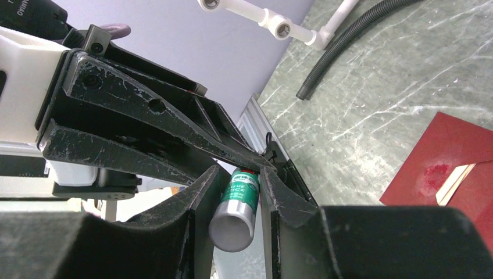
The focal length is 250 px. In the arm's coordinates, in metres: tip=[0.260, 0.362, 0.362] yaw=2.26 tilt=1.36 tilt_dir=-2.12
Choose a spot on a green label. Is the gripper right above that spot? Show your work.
Green label: at (242, 190)
Spot straight below the gripper: (469, 196)
Gap right in the picture ~ 0.017 m (measured parallel to the ground, though from here the point appears left of the landing spot)
Gap up in the picture ~ -0.014 m (measured parallel to the ground, though from here the point appears above the landing spot)
Picture right, in the arm's axes = (cos(yaw), sin(yaw)) = (cos(2.26), sin(2.26)) = (-0.636, 0.772)
Picture up, in the arm's axes = (-sin(yaw), cos(yaw)) = (-0.772, -0.636)
Move = gap right * picture right + gap up * picture up = 0.017 * (-0.636, 0.772) + (-0.014) * (-0.772, -0.636) = (0.000, 0.022) m
Goal = tip + move = (0.260, 0.362) + (0.000, 0.022) = (0.260, 0.384) m
Distance to move = sqrt(0.000**2 + 0.022**2) = 0.022 m
Lined up (within 0.02 m)? 0.022 >= 0.02, so no
